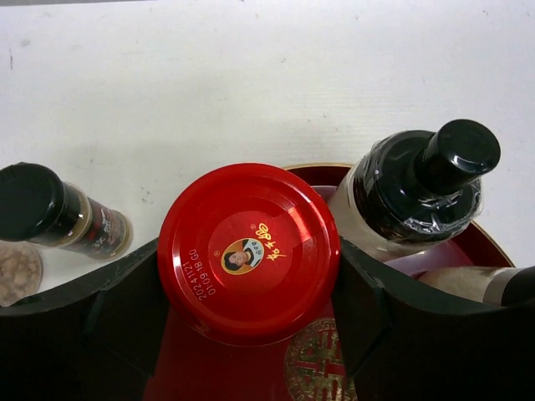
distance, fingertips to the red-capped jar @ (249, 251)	0.033 meters
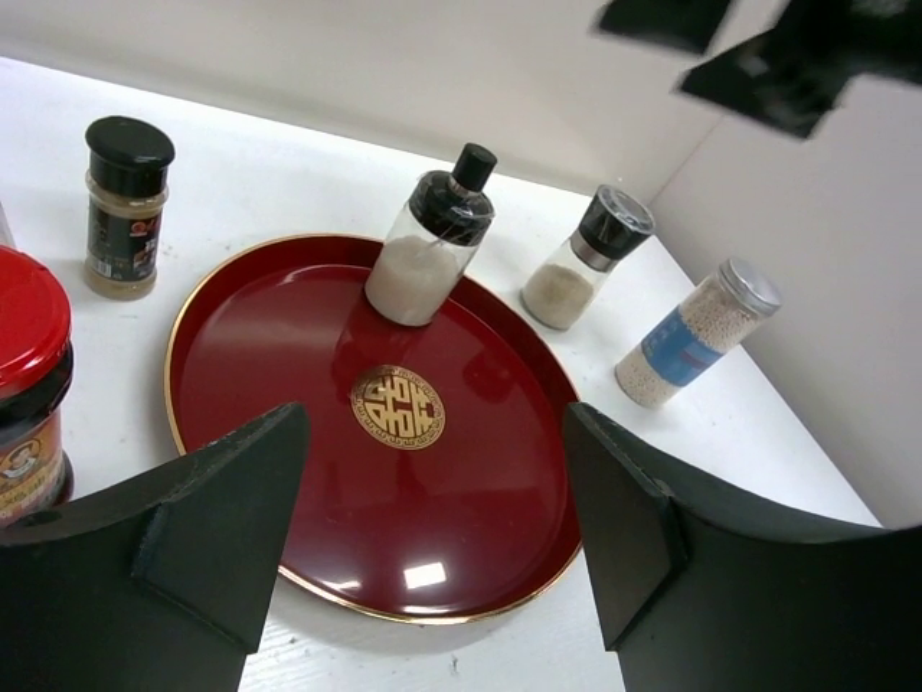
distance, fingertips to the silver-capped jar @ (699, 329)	0.392 meters
